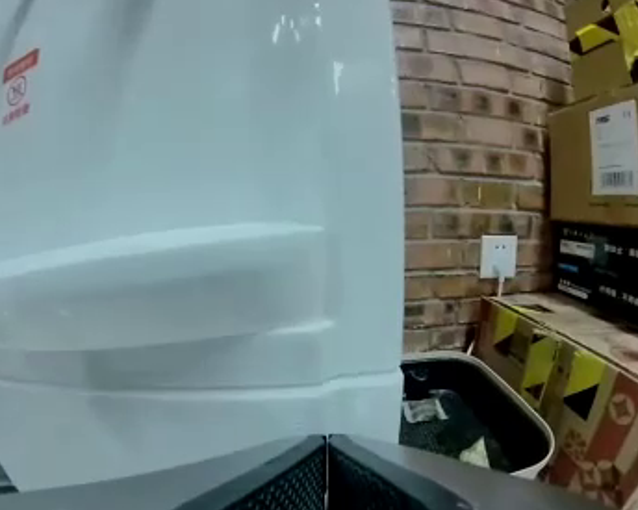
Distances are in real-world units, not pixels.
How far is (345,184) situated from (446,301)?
1.601 feet

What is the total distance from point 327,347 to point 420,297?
442 millimetres

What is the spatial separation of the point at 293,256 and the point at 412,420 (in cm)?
40.7

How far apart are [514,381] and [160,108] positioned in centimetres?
55.1

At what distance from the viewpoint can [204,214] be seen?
127mm

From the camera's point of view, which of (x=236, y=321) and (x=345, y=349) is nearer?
(x=236, y=321)

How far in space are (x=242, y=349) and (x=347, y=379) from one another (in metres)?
0.047

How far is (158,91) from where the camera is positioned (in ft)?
0.418

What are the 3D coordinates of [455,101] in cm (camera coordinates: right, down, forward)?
(25.6, -30.3, 48.4)

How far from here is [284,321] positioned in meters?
0.094

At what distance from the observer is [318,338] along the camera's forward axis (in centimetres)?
11.0

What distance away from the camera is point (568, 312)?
387 mm

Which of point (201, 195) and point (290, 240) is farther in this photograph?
point (201, 195)

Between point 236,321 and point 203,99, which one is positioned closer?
point 236,321

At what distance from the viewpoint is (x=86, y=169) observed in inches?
5.03

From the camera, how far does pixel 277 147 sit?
0.108m

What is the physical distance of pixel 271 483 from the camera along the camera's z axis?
6.4 cm

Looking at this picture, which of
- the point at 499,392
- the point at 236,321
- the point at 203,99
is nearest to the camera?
the point at 236,321

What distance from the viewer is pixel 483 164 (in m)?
0.496

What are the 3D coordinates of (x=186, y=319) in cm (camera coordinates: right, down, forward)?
(-4.5, 2.1, 8.7)

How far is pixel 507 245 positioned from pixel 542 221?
0.108 meters

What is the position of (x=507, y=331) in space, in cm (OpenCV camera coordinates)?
(32.5, 12.2, 41.3)

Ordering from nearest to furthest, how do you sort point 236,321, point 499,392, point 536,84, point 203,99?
1. point 236,321
2. point 203,99
3. point 499,392
4. point 536,84
